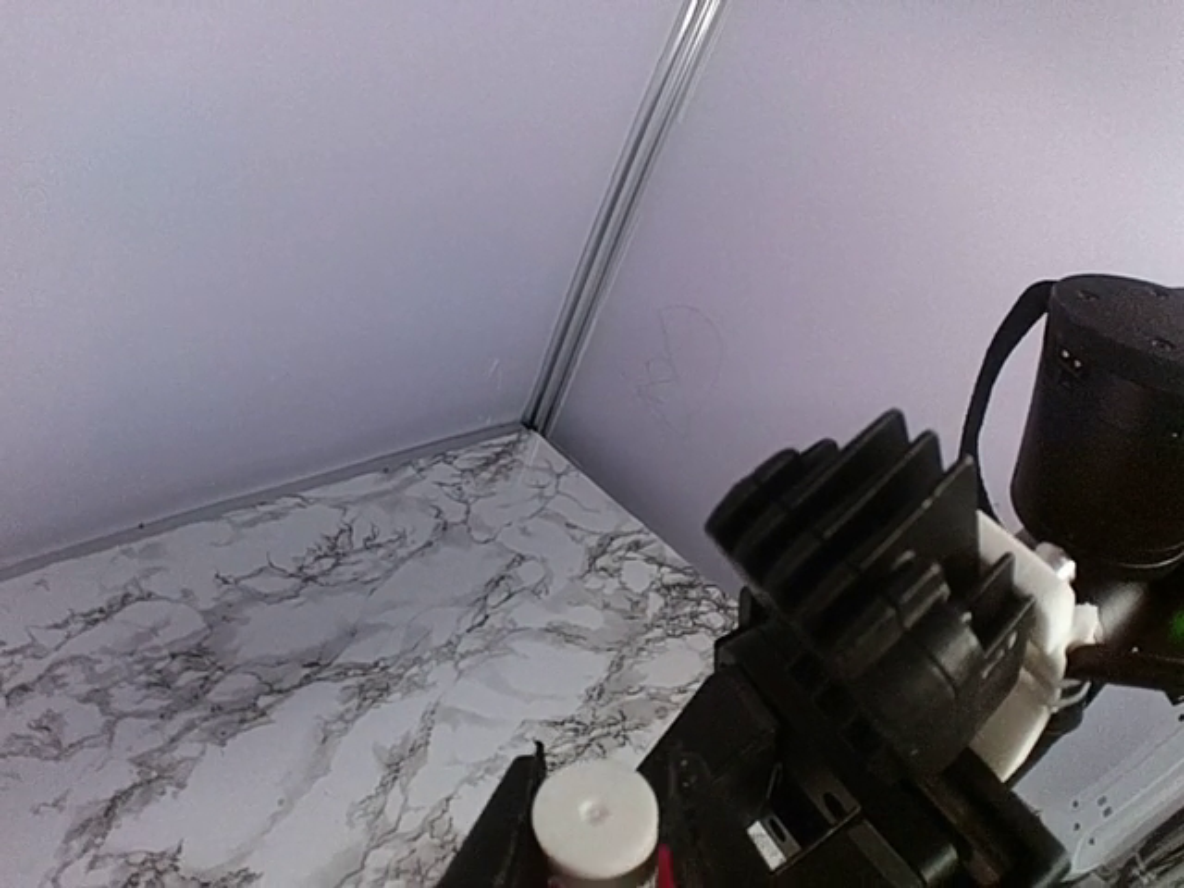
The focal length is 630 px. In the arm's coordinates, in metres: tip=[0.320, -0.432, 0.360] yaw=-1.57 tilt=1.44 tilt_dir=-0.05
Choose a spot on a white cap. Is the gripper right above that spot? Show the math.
White cap: pixel (594, 814)
Going straight down, the gripper lands at: (609, 782)
Offset right in the picture ≈ -0.009 m
Offset up in the picture ≈ -0.015 m
Picture right, in the arm's axes = (cos(yaw), sin(yaw)) = (cos(-1.57), sin(-1.57)) = (0.001, -1.000)
Picture up, in the arm's axes = (-sin(yaw), cos(yaw)) = (1.000, 0.001)
Move = offset right * picture right + offset up * picture up = -0.009 * (0.001, -1.000) + (-0.015) * (1.000, 0.001) = (-0.015, 0.009) m
Goal = tip + move = (0.320, -0.432) + (-0.015, 0.009) = (0.305, -0.423) m
Distance to move = sqrt((-0.015)^2 + 0.009^2) = 0.017 m
Lined up (within 0.02 m)? 0.017 < 0.02, so yes
